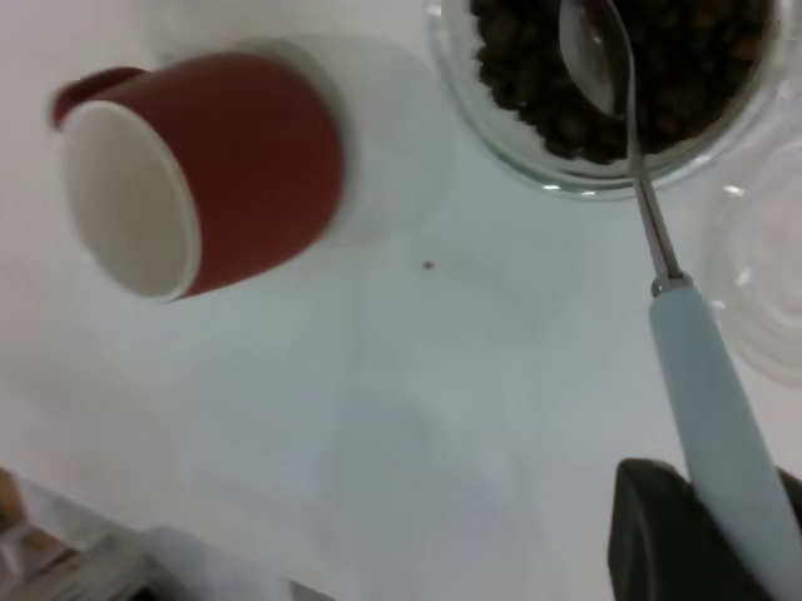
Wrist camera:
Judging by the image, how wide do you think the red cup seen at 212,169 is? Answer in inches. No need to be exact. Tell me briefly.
I'd say 4 inches.
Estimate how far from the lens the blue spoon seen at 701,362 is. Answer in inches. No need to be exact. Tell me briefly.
That's 5 inches.
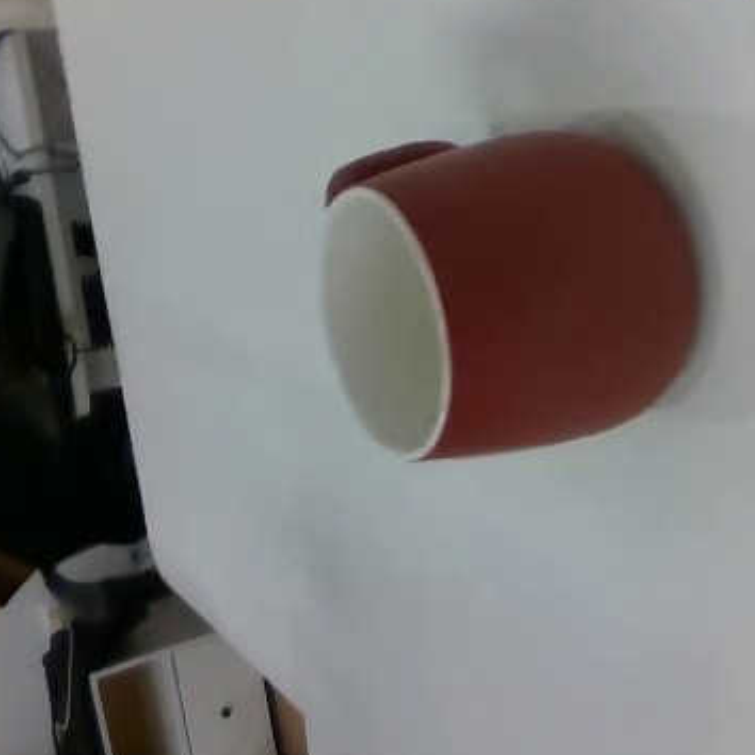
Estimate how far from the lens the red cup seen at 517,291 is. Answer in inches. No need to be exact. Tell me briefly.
That's 13 inches.
